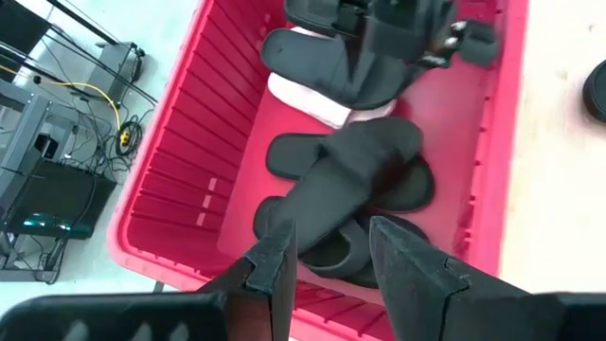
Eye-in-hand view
By how much should the gripper move forward to bring its tips level with the black flip-flop seen at (356,170)?
Options: 53.5 centimetres | 28.9 centimetres

28.9 centimetres

By how much should the gripper move forward to bring its tips level with the black slide seen at (363,90)?
Options: 37.9 centimetres | 59.1 centimetres

37.9 centimetres

Find the left/right offset of the black slide seen at (363,90) relative to the tips of the gripper.
Options: left by 7.5 centimetres | right by 7.5 centimetres

right by 7.5 centimetres

How far is the black flip-flop seen at (356,170) laterally from where the fingertips are?
Options: left by 5.6 centimetres | right by 5.6 centimetres

right by 5.6 centimetres

